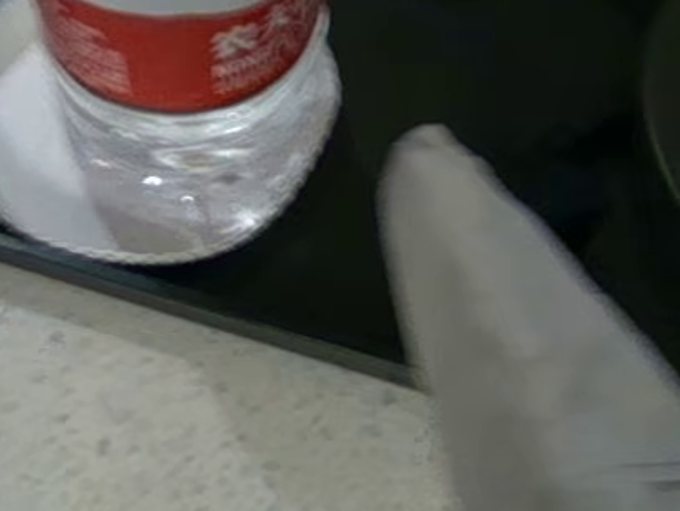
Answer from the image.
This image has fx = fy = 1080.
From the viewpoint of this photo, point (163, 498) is 23 cm away.
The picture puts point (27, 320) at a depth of 25 cm.
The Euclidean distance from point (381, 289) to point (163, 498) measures 7 cm.
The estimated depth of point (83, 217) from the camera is 24 cm.
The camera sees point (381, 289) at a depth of 26 cm.
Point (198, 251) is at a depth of 24 cm.
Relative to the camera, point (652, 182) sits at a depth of 28 cm.
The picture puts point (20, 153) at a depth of 24 cm.
